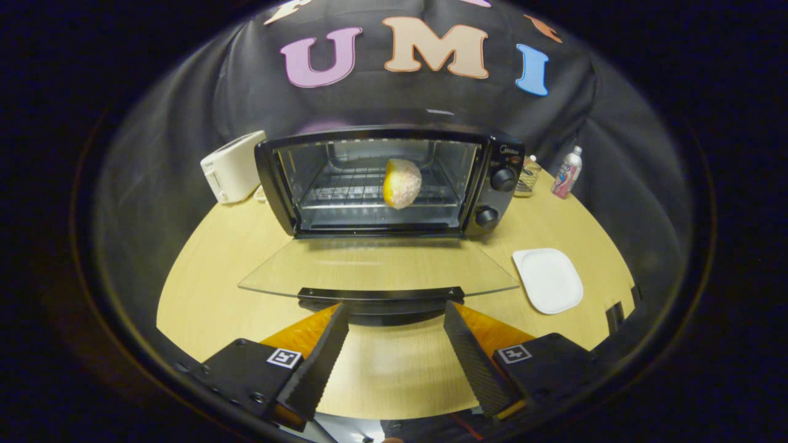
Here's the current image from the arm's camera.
**If the white toaster located at column 233, row 166 stays put, which way does the bread roll located at column 402, row 183 go to reach it, right or left?**
Left.

**Without touching the camera, which way should the white plate located at column 548, row 280 be moved sideways so that it's centred horizontally in the frame?**
Left.

**Starting at the white toaster located at column 233, row 166 in the picture, would you move down or up to reach the white plate located at column 548, row 280?**
Down.

**To head to the white plate located at column 548, row 280, should the bread roll located at column 402, row 183 move down or up in the image?**
Down.

